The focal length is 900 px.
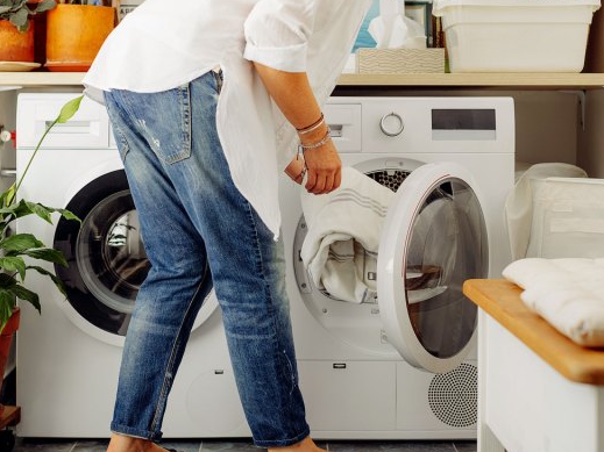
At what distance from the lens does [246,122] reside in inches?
59.1

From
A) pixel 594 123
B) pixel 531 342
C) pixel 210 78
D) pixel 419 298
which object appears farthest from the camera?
pixel 594 123

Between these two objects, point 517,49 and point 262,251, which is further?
point 517,49

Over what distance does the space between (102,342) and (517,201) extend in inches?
39.9

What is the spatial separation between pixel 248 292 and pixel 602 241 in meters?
0.90

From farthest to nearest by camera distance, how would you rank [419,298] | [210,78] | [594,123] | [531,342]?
1. [594,123]
2. [419,298]
3. [210,78]
4. [531,342]

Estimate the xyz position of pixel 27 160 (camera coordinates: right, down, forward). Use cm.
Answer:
(-63, -15, 209)

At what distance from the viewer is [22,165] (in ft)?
6.85

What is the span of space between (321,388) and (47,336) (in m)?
0.65

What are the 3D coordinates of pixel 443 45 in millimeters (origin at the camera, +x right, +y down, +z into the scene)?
(420, -533, 2660)

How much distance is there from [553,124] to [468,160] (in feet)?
2.54

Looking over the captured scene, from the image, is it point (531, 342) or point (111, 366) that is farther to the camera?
point (111, 366)

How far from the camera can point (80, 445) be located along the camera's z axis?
82.6 inches

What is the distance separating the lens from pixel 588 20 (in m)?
2.18

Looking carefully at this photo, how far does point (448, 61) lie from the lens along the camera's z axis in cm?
249

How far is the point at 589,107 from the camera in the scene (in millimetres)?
2633

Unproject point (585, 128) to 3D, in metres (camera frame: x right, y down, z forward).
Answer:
(0.84, -0.29, 2.66)

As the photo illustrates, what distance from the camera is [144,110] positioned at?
1553 millimetres

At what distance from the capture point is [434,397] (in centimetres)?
211

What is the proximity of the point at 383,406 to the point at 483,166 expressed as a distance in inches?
23.9

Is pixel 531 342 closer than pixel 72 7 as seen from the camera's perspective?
Yes

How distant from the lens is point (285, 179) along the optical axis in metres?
2.07

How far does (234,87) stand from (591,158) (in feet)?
4.75
